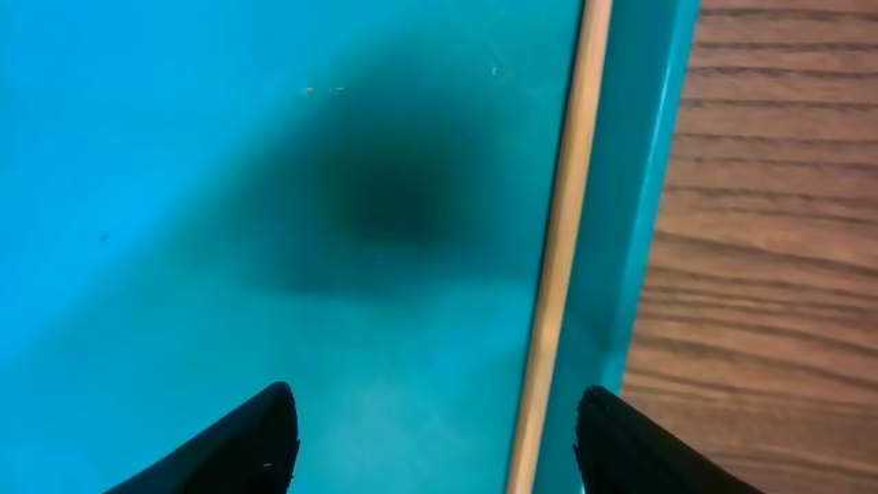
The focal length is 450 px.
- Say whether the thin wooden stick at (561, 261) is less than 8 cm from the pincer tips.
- yep
